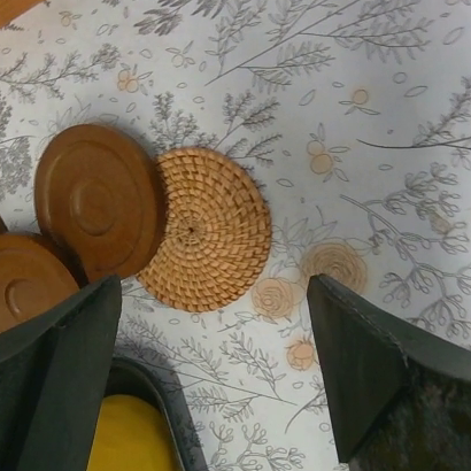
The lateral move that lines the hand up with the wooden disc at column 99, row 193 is 0.08 meters to the left.
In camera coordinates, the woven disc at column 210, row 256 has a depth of 0.29 meters.
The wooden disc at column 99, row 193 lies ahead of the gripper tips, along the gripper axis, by 0.13 meters.
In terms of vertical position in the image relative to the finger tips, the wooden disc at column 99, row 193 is further up.
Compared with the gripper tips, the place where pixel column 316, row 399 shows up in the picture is lower.
